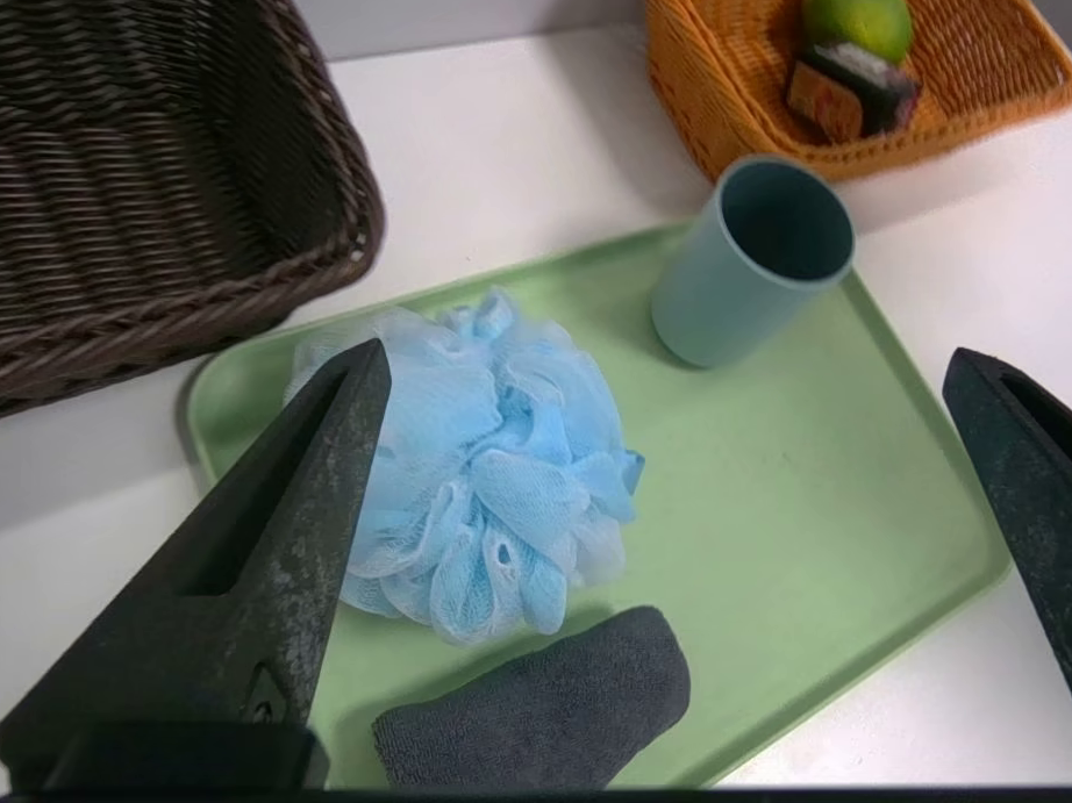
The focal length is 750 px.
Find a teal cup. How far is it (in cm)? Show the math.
Location: (708, 295)
Opposite edges: (699, 365), (813, 175)
Size in the image = sqrt((813 - 699)^2 + (365 - 175)^2) = 222 px
Real size: about 11.3 cm
Distance from the camera = focal length * real size / size in the image = 750 * 11.3 / 222 = 38.2 cm
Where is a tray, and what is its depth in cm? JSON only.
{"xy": [812, 539], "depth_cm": 40.1}
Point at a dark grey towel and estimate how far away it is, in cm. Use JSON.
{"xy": [548, 723], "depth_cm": 28.1}
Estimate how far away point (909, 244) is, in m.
0.52
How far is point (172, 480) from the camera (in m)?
0.32
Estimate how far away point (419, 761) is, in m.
0.27
